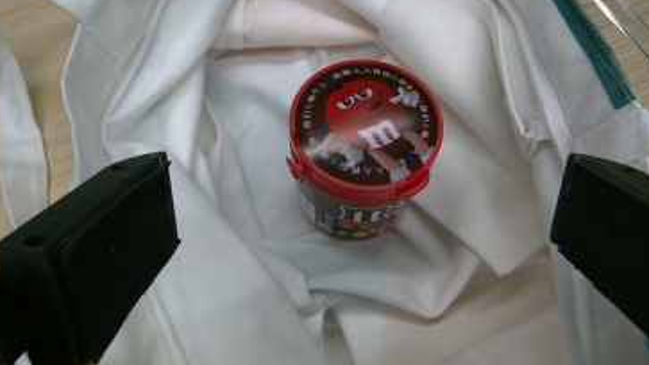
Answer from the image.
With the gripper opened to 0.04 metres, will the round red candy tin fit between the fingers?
No
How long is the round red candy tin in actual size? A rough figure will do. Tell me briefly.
Roughly 0.08 metres.
